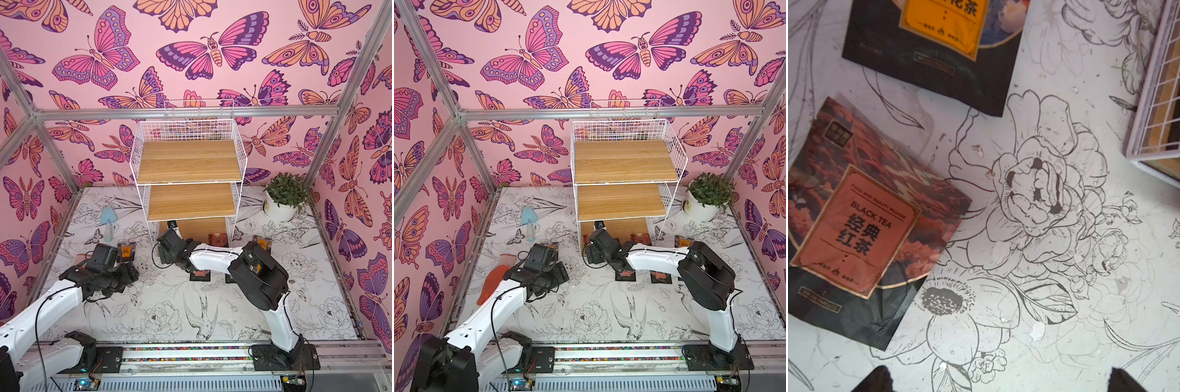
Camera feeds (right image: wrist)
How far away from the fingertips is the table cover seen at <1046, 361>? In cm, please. I'd put it at 9.5 centimeters.
